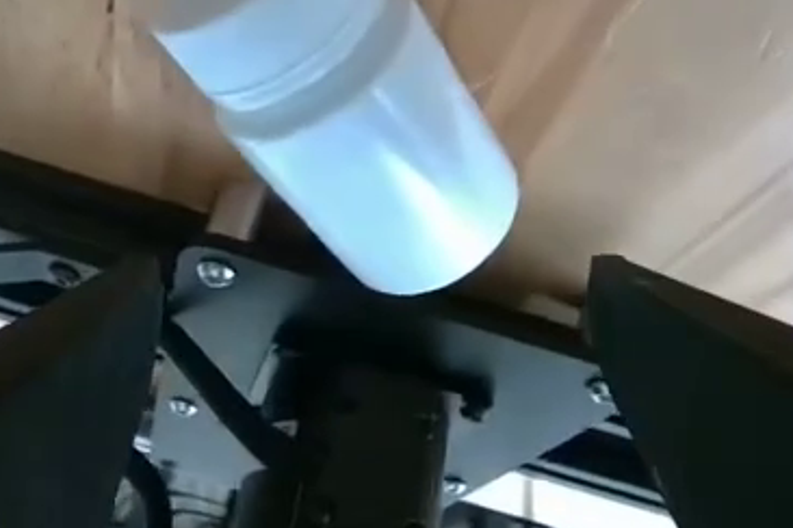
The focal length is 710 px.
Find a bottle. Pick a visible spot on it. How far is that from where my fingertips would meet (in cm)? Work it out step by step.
Where the fingertips would meet: at (388, 281), depth ≈ 10.9 cm
Bottle: at (308, 48), depth ≈ 10.3 cm
Forward = object depth - fingertip depth = 10.3 - 10.9 = -0.6 cm
Right of the fingertips ≈ -1.2 cm
Down from the fingertips ≈ -3.5 cm
Straight-line distance = √(forward² + right² + down²) = √((-0.6)² + (-1.2)² + (-3.5)²) = 3.7 cm
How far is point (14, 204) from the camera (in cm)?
19.8
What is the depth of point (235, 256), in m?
0.173
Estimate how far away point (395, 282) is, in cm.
13.5
